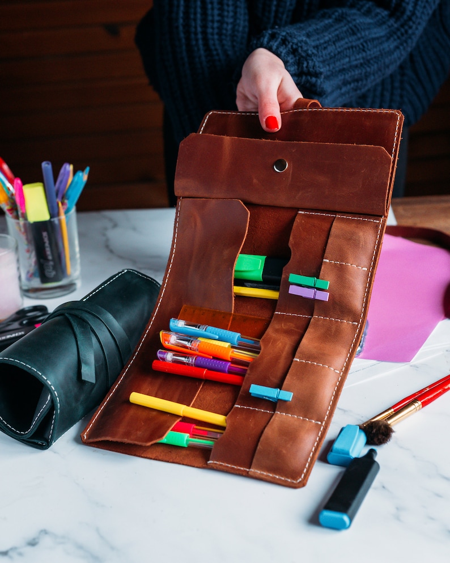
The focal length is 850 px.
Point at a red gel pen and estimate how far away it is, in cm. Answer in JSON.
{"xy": [196, 372], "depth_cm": 80.4}
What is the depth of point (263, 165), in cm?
88.1
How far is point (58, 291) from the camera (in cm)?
102.5
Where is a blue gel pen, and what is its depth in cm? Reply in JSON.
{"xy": [212, 333], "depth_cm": 82.4}
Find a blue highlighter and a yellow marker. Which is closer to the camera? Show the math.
Blue highlighter: at (349, 492), depth ≈ 69.2 cm
Yellow marker: at (177, 409), depth ≈ 77.6 cm
Compare the depths: 69.2 < 77.6
Answer: blue highlighter
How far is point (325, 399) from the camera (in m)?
0.759
